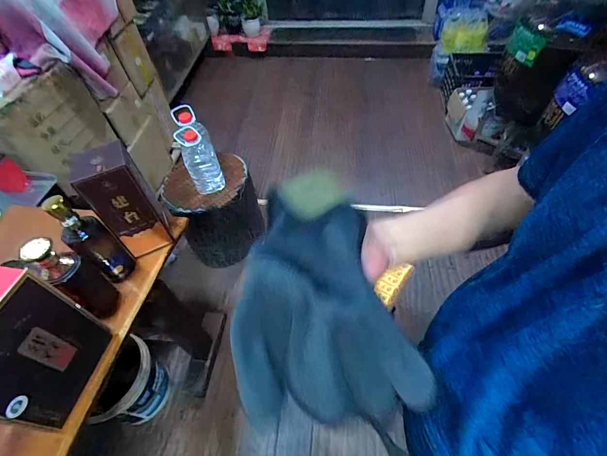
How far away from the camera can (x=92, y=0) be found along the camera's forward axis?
1.29 metres

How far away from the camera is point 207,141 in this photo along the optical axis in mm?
1261

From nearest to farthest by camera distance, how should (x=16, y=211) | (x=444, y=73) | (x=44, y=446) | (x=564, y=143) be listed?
(x=564, y=143), (x=44, y=446), (x=16, y=211), (x=444, y=73)

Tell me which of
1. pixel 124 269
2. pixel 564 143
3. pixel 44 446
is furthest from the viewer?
pixel 124 269

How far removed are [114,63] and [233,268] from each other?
1136 mm

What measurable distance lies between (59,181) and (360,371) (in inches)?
57.08

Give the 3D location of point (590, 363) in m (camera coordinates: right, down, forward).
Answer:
(0.182, 0.086, 0.201)

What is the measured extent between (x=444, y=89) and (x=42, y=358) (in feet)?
9.15

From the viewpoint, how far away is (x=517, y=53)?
1490 mm

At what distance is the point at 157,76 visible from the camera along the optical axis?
6.426 ft

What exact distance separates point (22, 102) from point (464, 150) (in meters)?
2.39

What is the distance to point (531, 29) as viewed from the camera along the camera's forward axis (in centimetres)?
146.0

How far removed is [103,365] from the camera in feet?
2.18

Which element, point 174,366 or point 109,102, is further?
point 109,102

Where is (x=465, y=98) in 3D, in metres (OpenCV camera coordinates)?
(1.071, -0.853, 2.091)

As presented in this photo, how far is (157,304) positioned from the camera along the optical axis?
127.9cm

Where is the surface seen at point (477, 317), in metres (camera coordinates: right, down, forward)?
(0.175, 0.090, 0.318)

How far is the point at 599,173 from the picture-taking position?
230mm

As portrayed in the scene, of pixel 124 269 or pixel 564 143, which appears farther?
pixel 124 269

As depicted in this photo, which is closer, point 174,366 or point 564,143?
point 564,143

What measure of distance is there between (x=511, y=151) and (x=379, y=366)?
2.00 meters

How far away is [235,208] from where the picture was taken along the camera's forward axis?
4.487 ft

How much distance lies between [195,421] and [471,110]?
227.3cm
